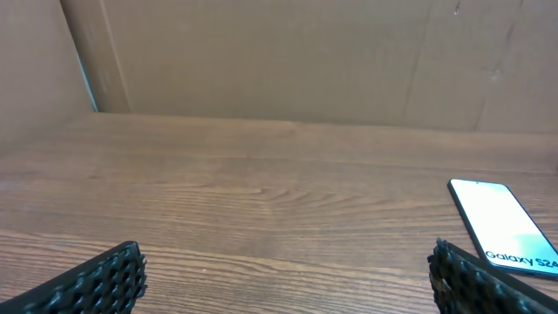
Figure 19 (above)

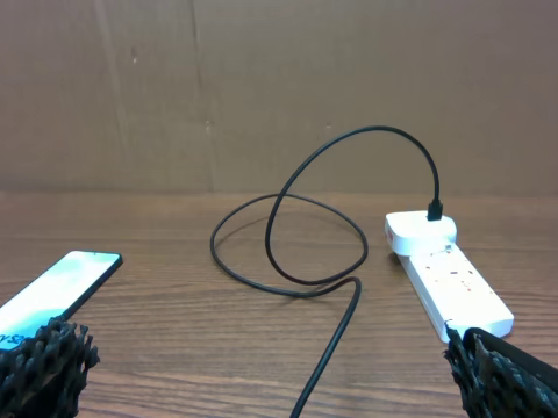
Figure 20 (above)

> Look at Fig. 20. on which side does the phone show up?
left
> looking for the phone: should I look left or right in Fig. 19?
right
